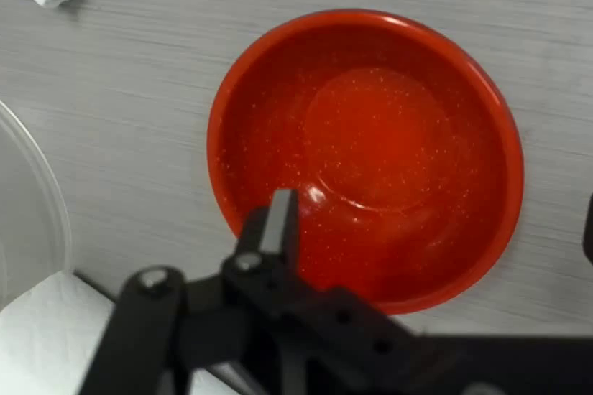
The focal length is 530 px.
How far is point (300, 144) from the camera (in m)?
0.325
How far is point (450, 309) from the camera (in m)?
0.345
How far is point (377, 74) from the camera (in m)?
0.297
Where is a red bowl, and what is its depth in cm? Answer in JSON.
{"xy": [361, 118], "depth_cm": 30.9}
